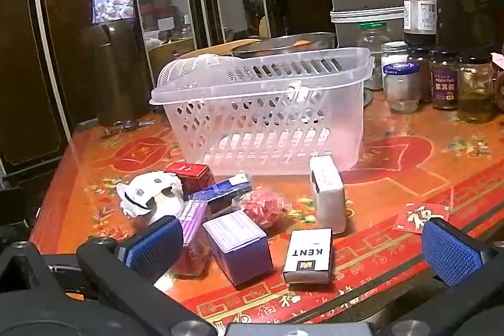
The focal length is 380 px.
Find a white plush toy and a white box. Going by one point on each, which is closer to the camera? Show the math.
White plush toy: at (152, 195), depth ≈ 36.7 cm
White box: at (328, 192), depth ≈ 33.2 cm
Depths: 33.2 < 36.7
Closer to the camera: white box
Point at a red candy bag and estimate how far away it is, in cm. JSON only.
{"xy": [265, 205], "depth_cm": 36.1}
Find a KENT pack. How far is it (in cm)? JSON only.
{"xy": [309, 256], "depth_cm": 30.1}
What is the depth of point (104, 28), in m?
0.800
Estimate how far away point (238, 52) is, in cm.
100.2
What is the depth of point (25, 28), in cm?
105.8
